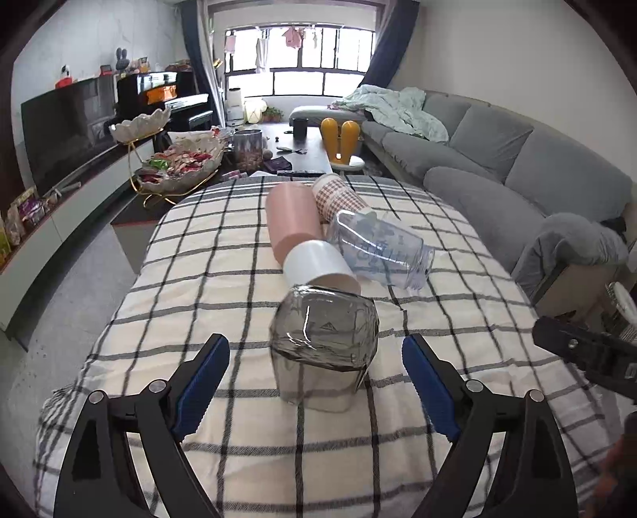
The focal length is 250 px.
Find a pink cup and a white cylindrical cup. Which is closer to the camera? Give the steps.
Pink cup: at (290, 204), depth ≈ 29.8 cm
White cylindrical cup: at (315, 261), depth ≈ 22.2 cm
Depths: 22.2 < 29.8
Closer: white cylindrical cup
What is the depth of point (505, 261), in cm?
58.8
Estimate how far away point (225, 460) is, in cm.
13.8
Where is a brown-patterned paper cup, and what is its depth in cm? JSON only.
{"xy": [333, 195], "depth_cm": 34.0}
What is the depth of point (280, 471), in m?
0.14
